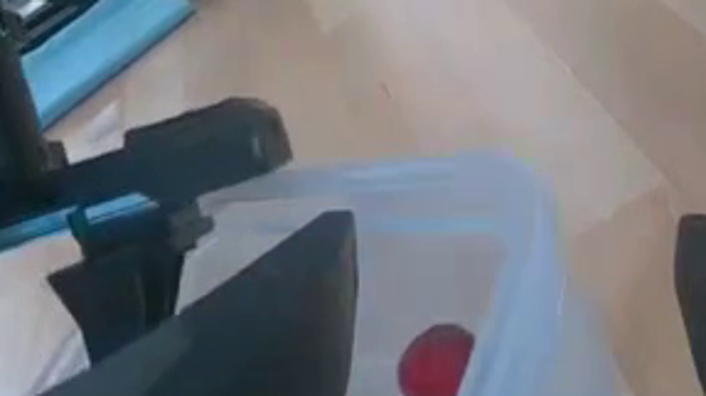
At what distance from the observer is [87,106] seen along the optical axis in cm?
57.4

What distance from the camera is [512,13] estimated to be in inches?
14.58

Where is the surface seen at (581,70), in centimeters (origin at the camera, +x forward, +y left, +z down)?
(31.5, -9.4, -5.3)

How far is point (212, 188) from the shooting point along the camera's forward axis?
214 millimetres

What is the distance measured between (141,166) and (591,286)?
0.453 feet

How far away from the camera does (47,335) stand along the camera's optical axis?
402 mm

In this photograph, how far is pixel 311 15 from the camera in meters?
0.486

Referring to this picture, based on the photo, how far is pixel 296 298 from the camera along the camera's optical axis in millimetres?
81

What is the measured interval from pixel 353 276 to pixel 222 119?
11.8cm

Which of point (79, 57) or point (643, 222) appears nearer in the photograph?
point (643, 222)

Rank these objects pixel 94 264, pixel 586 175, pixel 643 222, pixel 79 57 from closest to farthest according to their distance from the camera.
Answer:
pixel 94 264 → pixel 643 222 → pixel 586 175 → pixel 79 57

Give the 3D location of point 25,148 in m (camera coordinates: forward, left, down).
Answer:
(0.218, 0.084, -0.014)

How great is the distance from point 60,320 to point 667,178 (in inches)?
11.50

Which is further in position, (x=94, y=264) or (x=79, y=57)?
(x=79, y=57)

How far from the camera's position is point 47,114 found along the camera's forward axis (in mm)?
573

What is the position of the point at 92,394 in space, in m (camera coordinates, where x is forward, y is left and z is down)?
(0.065, 0.019, 0.015)

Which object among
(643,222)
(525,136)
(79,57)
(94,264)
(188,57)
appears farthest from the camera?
(79,57)

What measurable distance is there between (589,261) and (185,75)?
1.128 ft

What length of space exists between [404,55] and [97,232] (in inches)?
8.56

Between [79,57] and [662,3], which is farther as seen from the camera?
[79,57]

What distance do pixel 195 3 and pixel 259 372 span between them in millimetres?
569

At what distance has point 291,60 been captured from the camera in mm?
460

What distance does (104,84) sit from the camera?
582 mm
